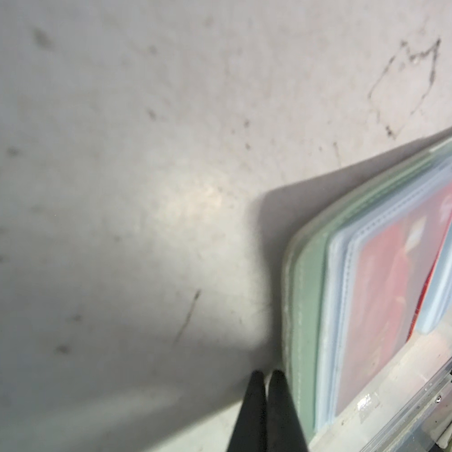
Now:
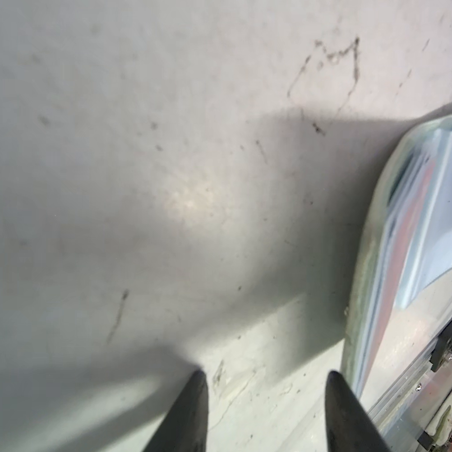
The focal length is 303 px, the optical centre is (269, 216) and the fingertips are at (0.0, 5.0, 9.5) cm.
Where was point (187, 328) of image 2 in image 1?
[246, 330]
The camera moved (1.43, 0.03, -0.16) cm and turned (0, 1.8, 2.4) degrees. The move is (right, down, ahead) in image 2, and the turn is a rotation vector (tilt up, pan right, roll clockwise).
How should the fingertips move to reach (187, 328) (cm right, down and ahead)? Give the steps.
Match in image 1: (246, 330)
Lens distortion: small
Corrected for the turn = (246, 330) rotated by (0, -1.8, -2.4) degrees = (241, 331)
Parallax in x = 241 - 187 = 54 px
Pixels from centre = 241 - 269 = -28 px
Depth = (focal length · move right - pixels from centre · move ahead) / parallax = (303 · 1.43 - (-28) · (-0.16)) / 54 = (433.29 - 4.48) / 54 = 428.81 / 54 = 7.9 cm
Right of the camera = (x - centre x) · depth / focal length = (187 - 269) · 7.9 / 303 = -2.1 cm
Down from the camera = (y - centre y) · depth / focal length = (328 - 216) · 7.9 / 303 = 2.9 cm
Offset = (right, down, depth) - fingertips = (-2.1, 2.9, 7.9) - (0.0, 5.0, 9.5) = (-2.1, -2.1, -1.6) cm
Would the fingertips close on that exact spot? no
